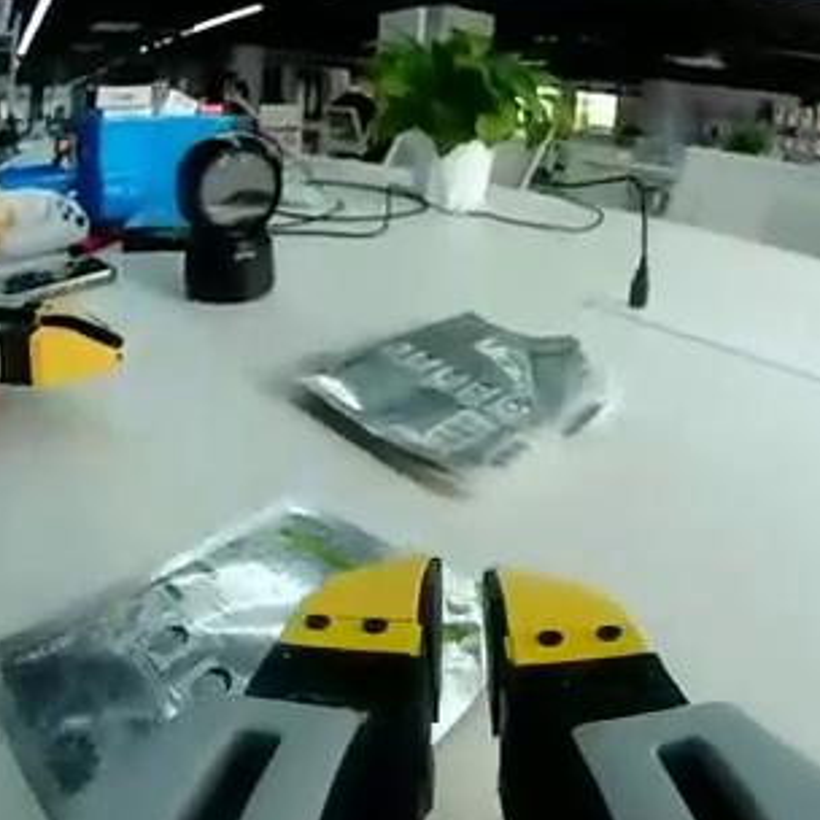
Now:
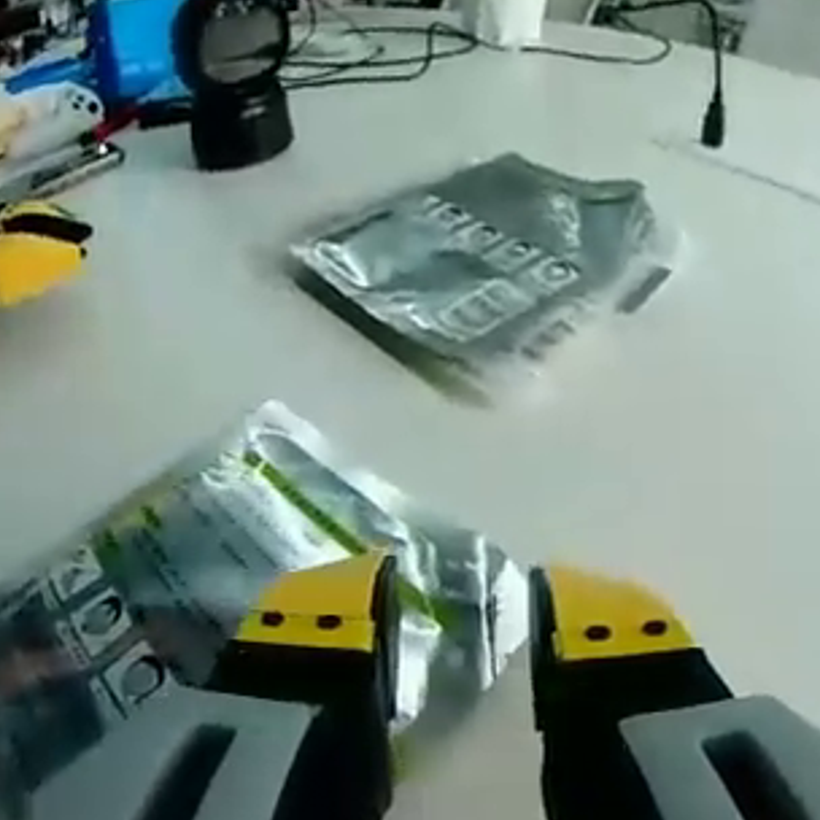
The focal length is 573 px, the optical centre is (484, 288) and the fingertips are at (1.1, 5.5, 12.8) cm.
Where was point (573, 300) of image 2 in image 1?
[527, 427]
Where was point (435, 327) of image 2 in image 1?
[421, 442]
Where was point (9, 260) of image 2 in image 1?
[51, 349]
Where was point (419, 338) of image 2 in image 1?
[409, 448]
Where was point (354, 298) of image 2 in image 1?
[352, 417]
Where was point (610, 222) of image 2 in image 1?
[554, 370]
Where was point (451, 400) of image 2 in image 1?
[438, 497]
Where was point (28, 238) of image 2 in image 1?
[70, 335]
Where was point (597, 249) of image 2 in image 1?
[545, 390]
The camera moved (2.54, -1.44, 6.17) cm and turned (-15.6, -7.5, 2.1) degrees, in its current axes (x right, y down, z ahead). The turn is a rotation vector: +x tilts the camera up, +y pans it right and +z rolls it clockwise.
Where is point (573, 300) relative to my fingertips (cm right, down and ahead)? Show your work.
Same point in image 1: (527, 427)
Lens distortion: too large to triangulate
Depth by eye ≈ 22.1 cm
Right of the camera = (x − centre x) × depth ÷ focal length = (573 − 484) × 22.1 ÷ 573 = 3.4 cm
Down from the camera = (y − centre y) × depth ÷ focal length = (300 − 288) × 22.1 ÷ 573 = 0.5 cm
From the fingertips = (right, down, depth) − fingertips = (3.4, 0.5, 22.1) − (1.1, 5.5, 12.8) = (2.3, -5.0, 9.3) cm
Between the fingers? no
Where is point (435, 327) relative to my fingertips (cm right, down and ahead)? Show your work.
Same point in image 1: (421, 442)
Lens distortion: small
Without the rotation = (421, 442) rotated by (15.6, 7.5, -2.1) degrees = (500, 283)
Shift in x = 500 − 435 = 65 px
Pixels from centre = 500 − 484 = 16 px
Depth = (focal length × move right − pixels from centre × move ahead) ÷ shift = (573 × 2.54 − 16 × 6.17) ÷ 65 = (1455.42 − 98.72) ÷ 65 = 1356.7 ÷ 65 = 20.9 cm
Right of the camera = (x − centre x) × depth ÷ focal length = (435 − 484) × 20.9 ÷ 573 = -1.8 cm
Down from the camera = (y − centre y) × depth ÷ focal length = (327 − 288) × 20.9 ÷ 573 = 1.4 cm
From the fingertips = (right, down, depth) − fingertips = (-1.8, 1.4, 20.9) − (1.1, 5.5, 12.8) = (-2.9, -4.1, 8.1) cm
Between the fingers? no
